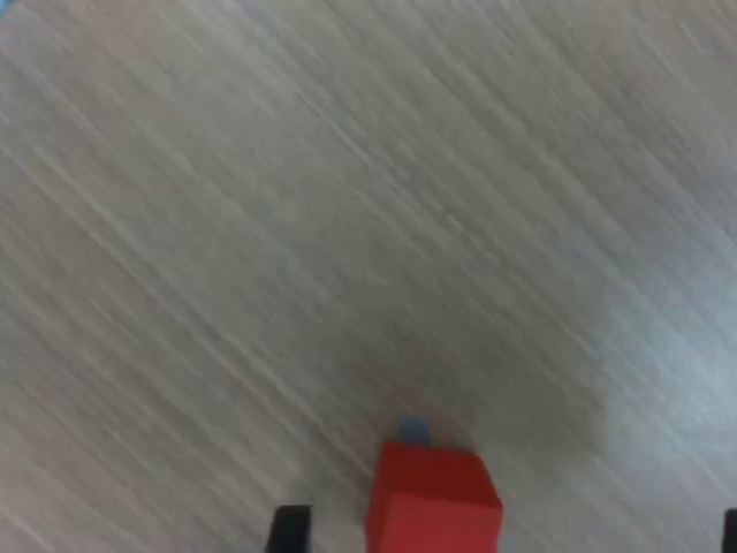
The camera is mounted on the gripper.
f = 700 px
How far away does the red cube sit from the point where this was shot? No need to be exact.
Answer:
Roughly 0.15 m.
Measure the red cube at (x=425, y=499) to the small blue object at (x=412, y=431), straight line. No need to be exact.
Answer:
Roughly 0.03 m.
